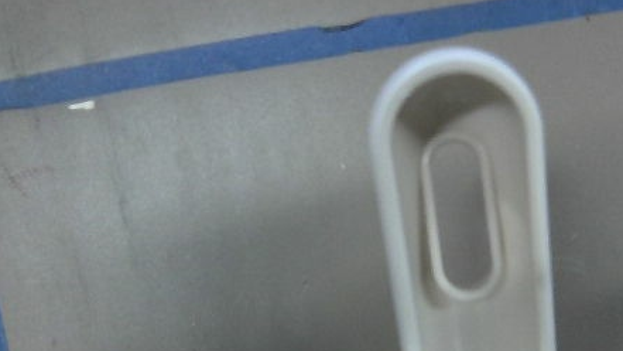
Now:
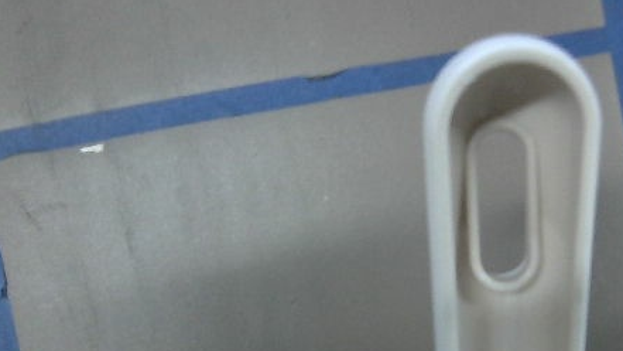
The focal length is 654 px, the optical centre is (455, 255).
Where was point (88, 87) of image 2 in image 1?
[77, 35]
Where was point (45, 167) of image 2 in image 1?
[31, 126]
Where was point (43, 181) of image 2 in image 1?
[28, 142]
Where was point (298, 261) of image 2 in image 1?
[311, 237]
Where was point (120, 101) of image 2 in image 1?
[113, 52]
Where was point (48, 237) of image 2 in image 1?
[34, 204]
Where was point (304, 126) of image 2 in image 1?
[319, 84]
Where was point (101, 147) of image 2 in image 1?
[91, 105]
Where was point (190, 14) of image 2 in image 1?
out of view
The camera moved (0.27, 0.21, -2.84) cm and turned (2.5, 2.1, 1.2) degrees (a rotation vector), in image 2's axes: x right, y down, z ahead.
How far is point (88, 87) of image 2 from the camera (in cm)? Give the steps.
Same point in image 1: (77, 35)
Lens distortion: small
Without the rotation = (77, 35) rotated by (-2.5, -2.1, -1.2) degrees = (45, 70)
Shift in x = 45 − 88 = -43 px
Pixels from centre = 45 − 455 = -410 px
Depth = (focal length × move right − pixels from centre × move ahead) / shift = (654 × 0.27 − (-410) × (-2.84)) / (-43) = (176.58 − 1164.4) / (-43) = -987.82 / (-43) = 23.0 cm
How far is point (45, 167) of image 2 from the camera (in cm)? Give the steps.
Same point in image 1: (31, 126)
Lens distortion: small
Without the rotation = (31, 126) rotated by (-2.5, -2.1, -1.2) degrees = (-3, 162)
Shift in x = -3 − 45 = -48 px
Pixels from centre = -3 − 455 = -458 px
Depth = (focal length × move right − pixels from centre × move ahead) / shift = (654 × 0.27 − (-458) × (-2.84)) / (-48) = (176.58 − 1300.72) / (-48) = -1124.14 / (-48) = 23.4 cm
